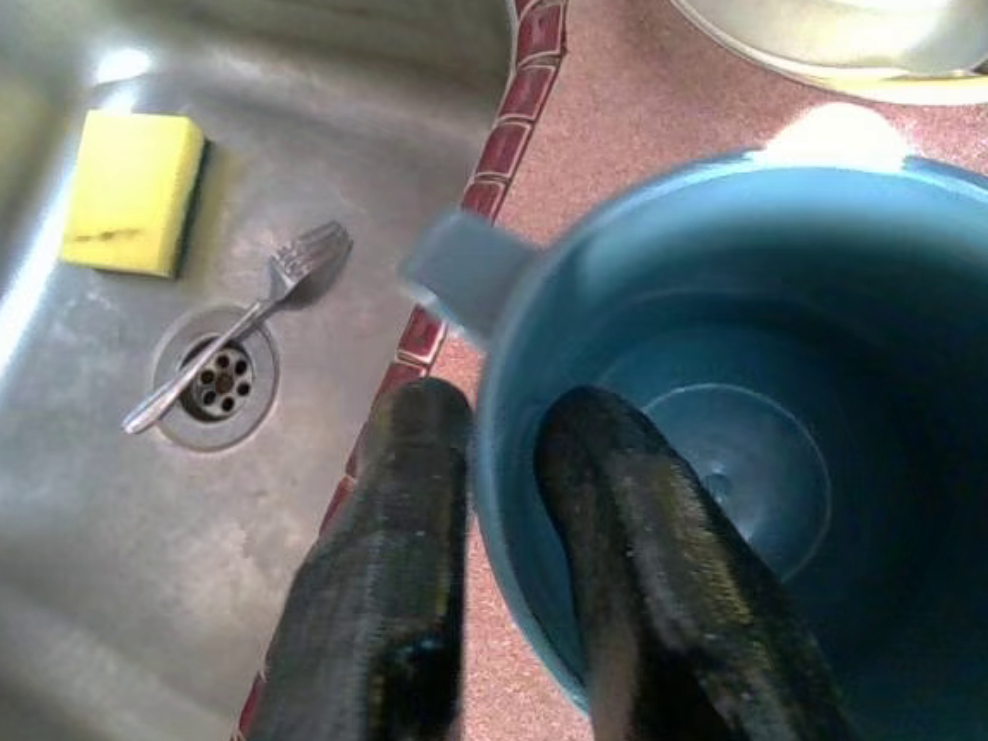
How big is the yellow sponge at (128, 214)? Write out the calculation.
Actual span ~ 9.5 cm
Endpoints: (119, 269), (147, 115)
Span in pixels = sqrt((147 - 119)**2 + (269 - 115)**2) = 157 px
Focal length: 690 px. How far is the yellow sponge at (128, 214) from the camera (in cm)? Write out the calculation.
Depth = focal length * actual span / span in pixels = 690 * 9.5 / 157 = 41.8 cm
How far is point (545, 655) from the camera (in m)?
0.082
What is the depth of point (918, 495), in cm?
12.4
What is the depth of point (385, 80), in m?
0.379
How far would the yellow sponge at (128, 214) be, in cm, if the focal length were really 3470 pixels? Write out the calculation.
Depth = focal length * actual span / span in pixels = 3470 * 9.5 / 157 = 210.0 cm
